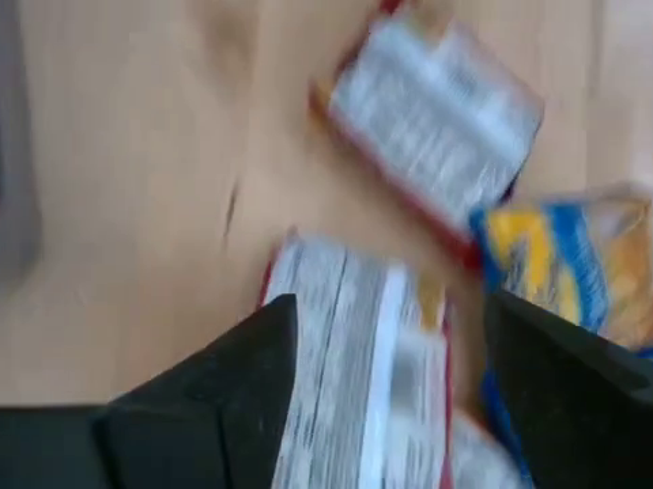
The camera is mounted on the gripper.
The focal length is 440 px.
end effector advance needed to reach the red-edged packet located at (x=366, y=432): 2.0 in
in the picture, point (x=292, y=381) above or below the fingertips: below
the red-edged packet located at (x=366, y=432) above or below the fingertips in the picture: below
